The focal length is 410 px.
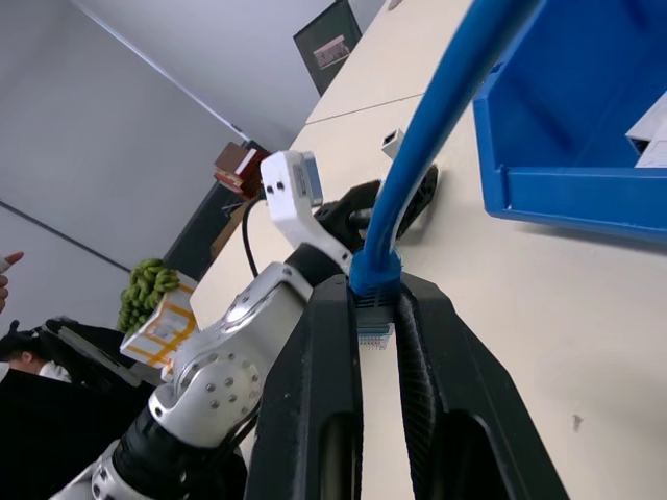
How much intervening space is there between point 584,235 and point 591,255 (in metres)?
0.013

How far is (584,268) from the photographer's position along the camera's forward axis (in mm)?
204

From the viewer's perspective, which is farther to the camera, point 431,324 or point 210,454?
point 210,454

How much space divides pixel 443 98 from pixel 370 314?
50 mm

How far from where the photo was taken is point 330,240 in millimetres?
281

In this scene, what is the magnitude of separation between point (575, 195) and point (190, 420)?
0.232 meters

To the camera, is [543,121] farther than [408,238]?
No

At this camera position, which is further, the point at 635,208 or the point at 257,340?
the point at 257,340

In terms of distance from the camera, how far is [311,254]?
0.274 meters

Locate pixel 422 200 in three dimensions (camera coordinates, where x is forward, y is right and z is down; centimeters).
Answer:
(30.7, 7.0, -3.7)

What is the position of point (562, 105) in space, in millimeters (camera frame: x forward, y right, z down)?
(211, 121, -75)

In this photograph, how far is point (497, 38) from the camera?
50 millimetres

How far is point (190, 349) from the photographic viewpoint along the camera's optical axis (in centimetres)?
24.9

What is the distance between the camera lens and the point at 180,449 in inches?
9.59

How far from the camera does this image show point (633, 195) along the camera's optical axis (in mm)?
155

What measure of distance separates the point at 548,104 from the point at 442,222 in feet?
0.373

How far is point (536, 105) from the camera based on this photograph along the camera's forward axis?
20.6cm
